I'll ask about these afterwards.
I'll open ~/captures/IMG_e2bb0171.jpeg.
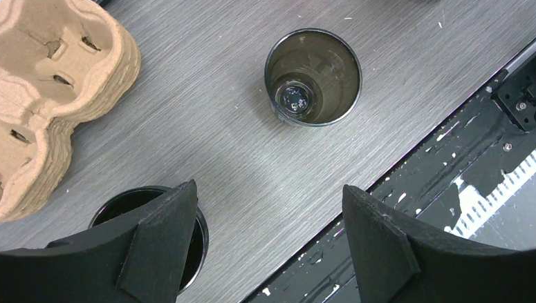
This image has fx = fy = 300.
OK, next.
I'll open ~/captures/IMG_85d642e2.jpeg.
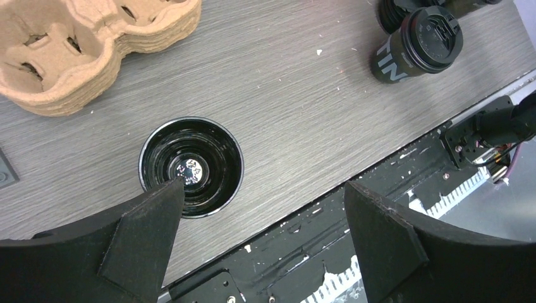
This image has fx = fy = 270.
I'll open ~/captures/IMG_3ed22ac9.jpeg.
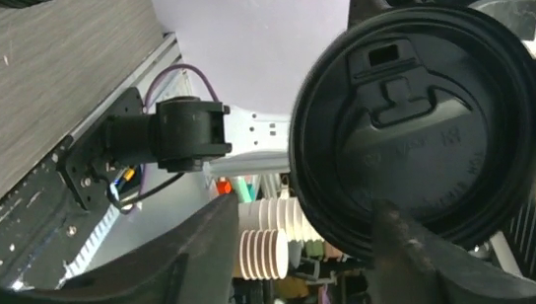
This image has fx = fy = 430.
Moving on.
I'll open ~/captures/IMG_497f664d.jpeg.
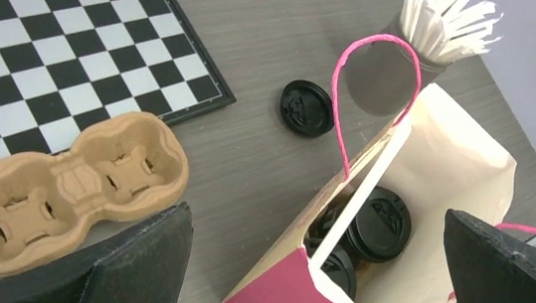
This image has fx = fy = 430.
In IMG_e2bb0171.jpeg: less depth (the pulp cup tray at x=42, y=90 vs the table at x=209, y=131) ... The pulp cup tray
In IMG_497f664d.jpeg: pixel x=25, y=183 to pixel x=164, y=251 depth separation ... 325 millimetres
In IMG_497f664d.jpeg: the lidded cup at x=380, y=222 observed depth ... 477 millimetres
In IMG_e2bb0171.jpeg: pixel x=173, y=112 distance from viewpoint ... 340 millimetres
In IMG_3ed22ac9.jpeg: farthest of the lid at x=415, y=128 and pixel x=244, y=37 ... Pixel x=244, y=37
